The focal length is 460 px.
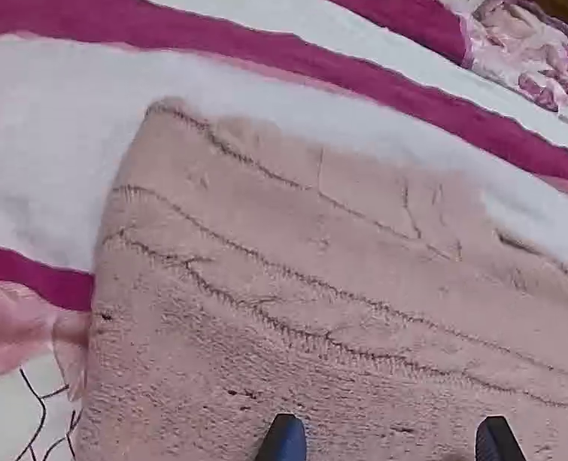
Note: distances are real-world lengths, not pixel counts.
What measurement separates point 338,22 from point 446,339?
1.744ft

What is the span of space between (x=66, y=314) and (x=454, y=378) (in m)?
0.125

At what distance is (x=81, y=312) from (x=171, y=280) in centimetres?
3.0

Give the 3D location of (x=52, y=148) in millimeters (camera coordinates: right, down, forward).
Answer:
(-102, -39, 183)

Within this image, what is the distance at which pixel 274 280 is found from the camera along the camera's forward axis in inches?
5.94

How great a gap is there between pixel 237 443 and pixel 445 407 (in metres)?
0.066

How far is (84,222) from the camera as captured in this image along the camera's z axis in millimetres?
156

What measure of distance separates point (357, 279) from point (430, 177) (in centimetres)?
11.5

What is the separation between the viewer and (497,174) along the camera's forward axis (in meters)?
0.308

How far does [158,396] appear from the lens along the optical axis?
0.111m

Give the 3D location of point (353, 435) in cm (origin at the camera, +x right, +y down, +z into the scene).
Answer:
(1.8, 5.6, 11.6)

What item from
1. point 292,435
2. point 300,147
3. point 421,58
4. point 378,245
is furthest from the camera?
point 421,58

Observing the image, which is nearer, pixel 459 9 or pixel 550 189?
pixel 550 189

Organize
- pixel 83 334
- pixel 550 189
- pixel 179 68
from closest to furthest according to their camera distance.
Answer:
pixel 83 334 < pixel 179 68 < pixel 550 189

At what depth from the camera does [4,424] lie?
0.095 meters

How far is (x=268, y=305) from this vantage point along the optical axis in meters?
0.142

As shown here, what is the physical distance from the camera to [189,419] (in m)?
0.109

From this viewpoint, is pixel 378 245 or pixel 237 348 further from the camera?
pixel 378 245

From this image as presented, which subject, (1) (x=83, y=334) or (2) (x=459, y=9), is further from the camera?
(2) (x=459, y=9)

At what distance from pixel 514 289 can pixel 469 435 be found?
0.304 feet

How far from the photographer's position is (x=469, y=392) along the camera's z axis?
13.6 centimetres

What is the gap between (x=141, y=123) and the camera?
0.688 feet

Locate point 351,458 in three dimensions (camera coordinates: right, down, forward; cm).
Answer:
(1.6, 6.0, 11.1)
